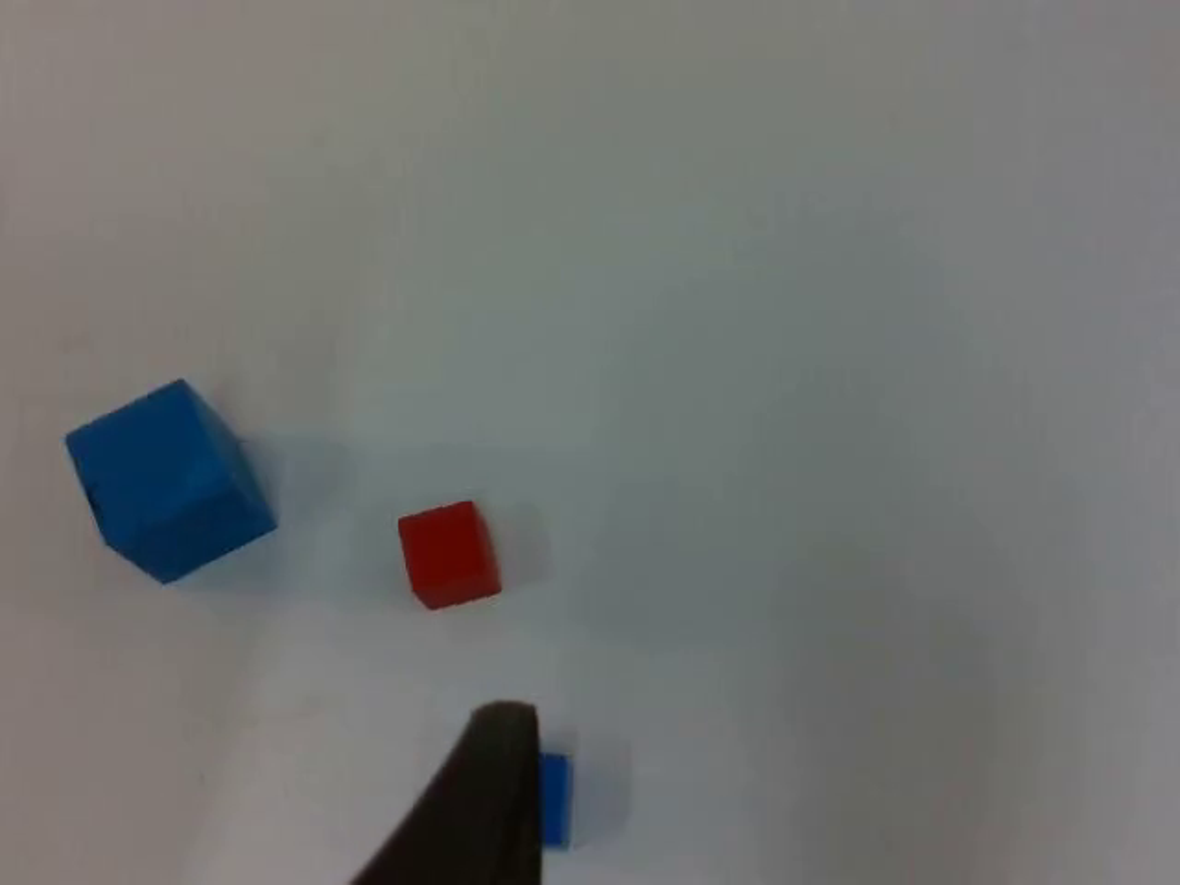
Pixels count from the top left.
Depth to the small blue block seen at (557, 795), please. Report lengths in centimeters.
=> I'd estimate 36.9 cm.
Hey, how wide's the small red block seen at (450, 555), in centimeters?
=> Somewhere near 3.1 cm.
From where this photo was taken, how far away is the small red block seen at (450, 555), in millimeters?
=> Maybe 407 mm.
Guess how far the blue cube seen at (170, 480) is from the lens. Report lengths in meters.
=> About 0.406 m from the camera.
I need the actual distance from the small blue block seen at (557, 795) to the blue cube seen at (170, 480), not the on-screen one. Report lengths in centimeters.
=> About 17.8 cm, straight-line.
